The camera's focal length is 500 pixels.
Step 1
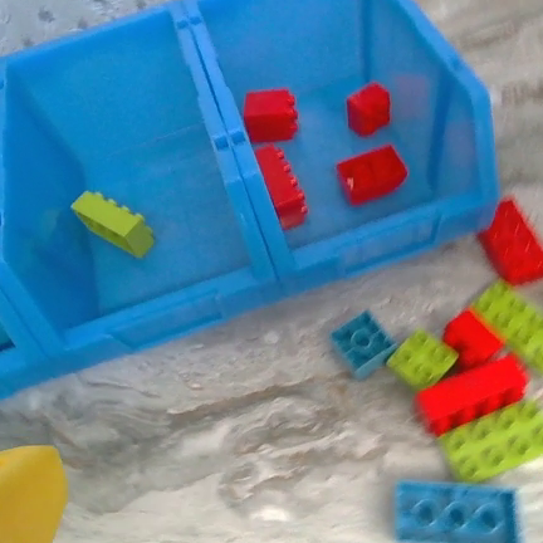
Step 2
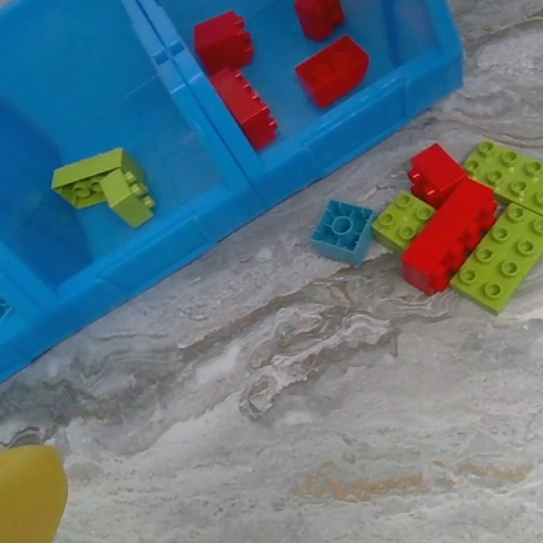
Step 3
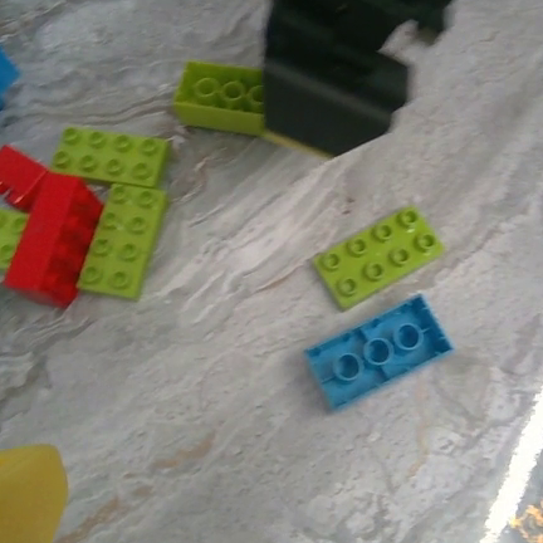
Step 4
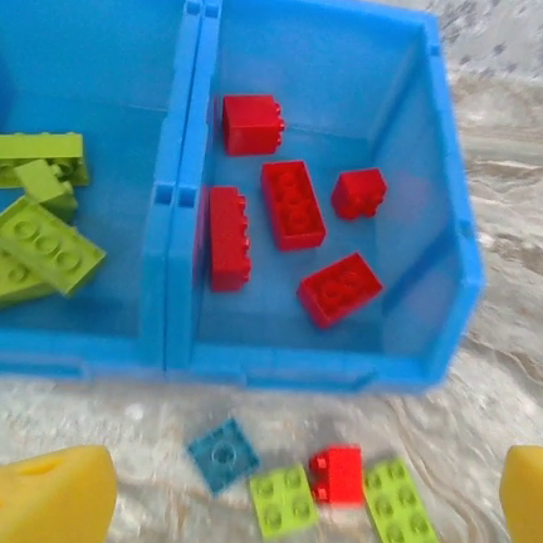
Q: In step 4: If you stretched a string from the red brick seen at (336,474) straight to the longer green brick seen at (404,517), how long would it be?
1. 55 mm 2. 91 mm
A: 1
